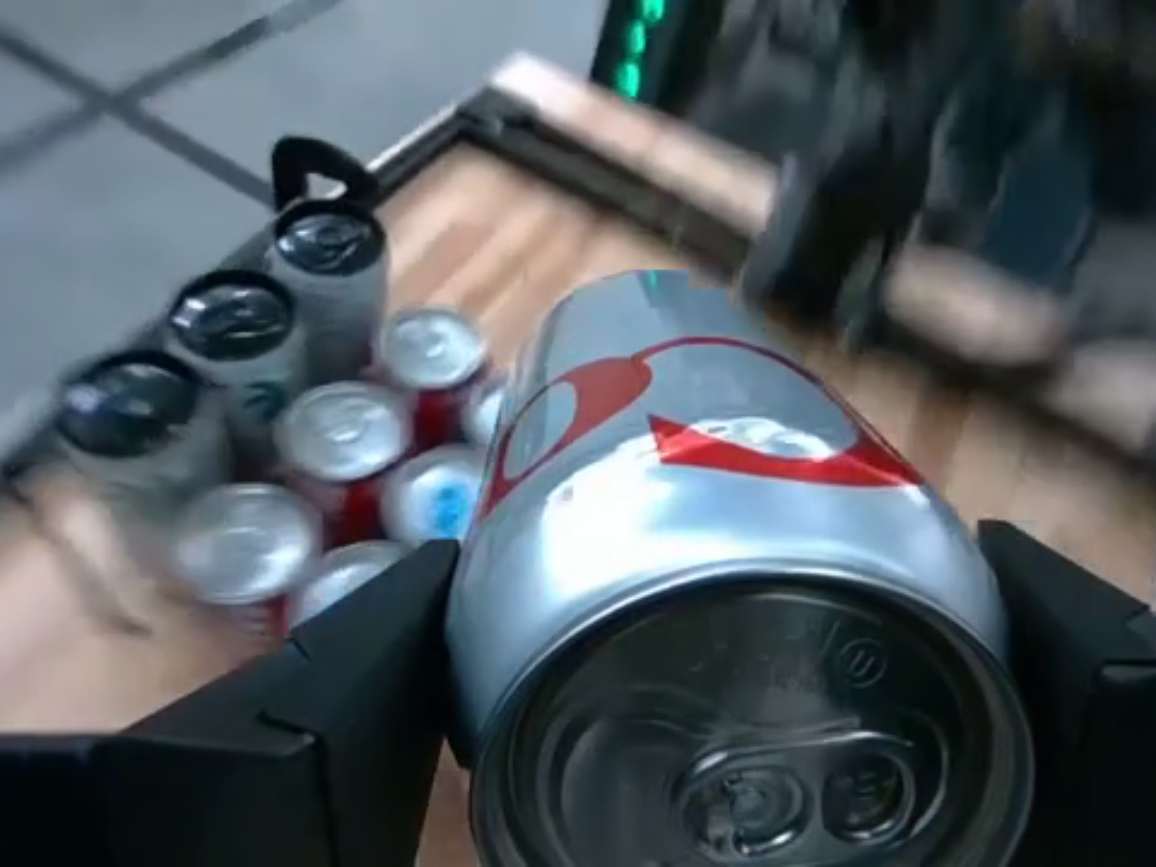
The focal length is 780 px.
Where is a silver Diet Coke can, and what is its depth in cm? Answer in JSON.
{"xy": [232, 316], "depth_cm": 34.9}
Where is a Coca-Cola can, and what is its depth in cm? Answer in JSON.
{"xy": [340, 432], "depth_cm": 36.3}
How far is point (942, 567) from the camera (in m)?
0.071
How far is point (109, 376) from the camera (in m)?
0.316
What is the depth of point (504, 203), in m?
0.744
